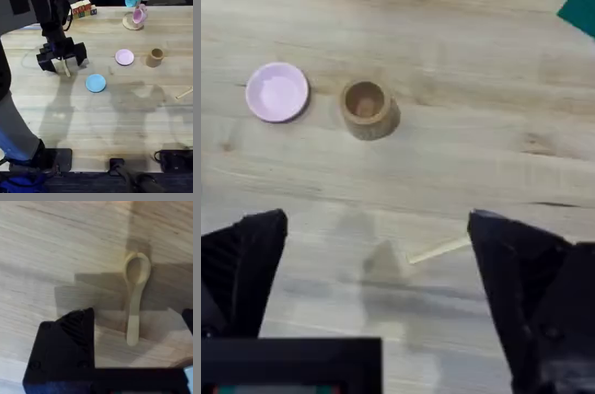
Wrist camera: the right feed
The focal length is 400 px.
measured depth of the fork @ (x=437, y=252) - 46.6 cm
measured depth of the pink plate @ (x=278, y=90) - 49.7 cm
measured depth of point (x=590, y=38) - 51.2 cm
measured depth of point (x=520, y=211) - 47.6 cm
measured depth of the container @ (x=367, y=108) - 47.4 cm
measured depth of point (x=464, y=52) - 51.0 cm
